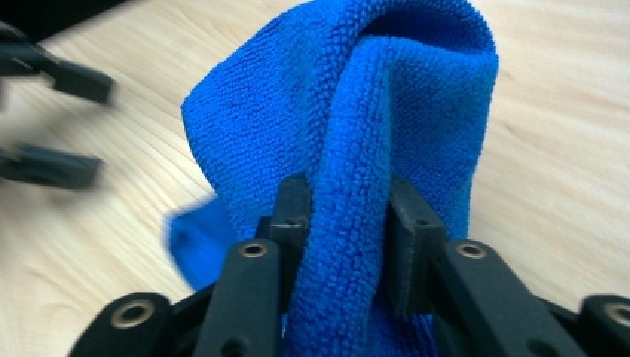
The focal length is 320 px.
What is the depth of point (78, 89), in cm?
23.9
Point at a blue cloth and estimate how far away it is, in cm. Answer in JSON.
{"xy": [346, 100], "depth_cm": 8.5}
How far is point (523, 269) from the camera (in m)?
0.140
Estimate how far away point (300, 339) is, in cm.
7.1
